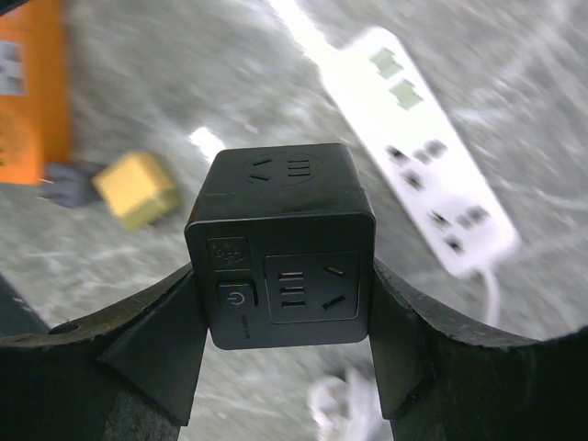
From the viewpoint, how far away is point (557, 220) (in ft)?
0.81

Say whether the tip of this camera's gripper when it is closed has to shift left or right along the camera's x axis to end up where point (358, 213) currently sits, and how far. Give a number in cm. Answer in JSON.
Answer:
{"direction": "right", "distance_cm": 2.3}

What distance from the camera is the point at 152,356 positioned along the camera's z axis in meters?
0.09

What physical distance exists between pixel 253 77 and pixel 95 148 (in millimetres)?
136

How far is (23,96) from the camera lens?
0.24 meters

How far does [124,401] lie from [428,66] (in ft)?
0.80

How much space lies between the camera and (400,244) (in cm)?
26.4

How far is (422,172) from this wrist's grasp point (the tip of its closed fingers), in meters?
0.12

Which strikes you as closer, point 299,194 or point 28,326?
point 299,194

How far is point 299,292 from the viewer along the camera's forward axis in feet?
0.40

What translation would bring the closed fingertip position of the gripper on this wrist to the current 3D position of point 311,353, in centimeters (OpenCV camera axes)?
(1.4, 9.0, 14.3)

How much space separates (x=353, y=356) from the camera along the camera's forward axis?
0.29 m

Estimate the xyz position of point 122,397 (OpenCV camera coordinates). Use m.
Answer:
(-0.037, 0.037, 0.074)

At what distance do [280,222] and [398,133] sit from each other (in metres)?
0.14

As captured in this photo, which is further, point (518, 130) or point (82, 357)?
point (518, 130)

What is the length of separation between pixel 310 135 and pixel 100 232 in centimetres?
18.7

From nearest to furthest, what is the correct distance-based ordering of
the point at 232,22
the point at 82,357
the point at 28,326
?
the point at 82,357, the point at 232,22, the point at 28,326

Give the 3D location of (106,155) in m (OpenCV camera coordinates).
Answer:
(-0.150, -0.049, 0.278)

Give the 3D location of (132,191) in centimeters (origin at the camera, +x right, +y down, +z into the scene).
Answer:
(-11.8, -1.9, 25.2)

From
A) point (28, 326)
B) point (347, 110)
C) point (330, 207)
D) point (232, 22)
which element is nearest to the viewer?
point (330, 207)

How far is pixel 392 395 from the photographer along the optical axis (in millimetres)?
99

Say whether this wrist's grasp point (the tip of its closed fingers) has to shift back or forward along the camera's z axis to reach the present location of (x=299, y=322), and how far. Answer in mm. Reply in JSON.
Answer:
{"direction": "back", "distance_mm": 21}

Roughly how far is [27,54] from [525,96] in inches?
12.95

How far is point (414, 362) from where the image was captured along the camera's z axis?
0.08 meters

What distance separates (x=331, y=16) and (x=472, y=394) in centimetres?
24.3

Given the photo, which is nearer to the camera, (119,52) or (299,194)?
(299,194)

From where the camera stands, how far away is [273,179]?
12.7cm
